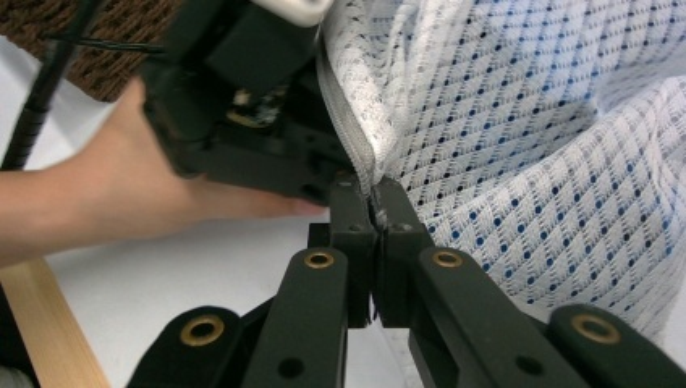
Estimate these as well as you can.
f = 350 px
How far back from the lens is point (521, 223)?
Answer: around 5.4 in
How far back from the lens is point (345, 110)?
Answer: around 5.2 in
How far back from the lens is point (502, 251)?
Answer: around 5.4 in
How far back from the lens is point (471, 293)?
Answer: around 2.5 in
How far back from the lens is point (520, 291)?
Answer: around 5.3 in
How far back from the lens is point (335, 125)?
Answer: around 5.4 in
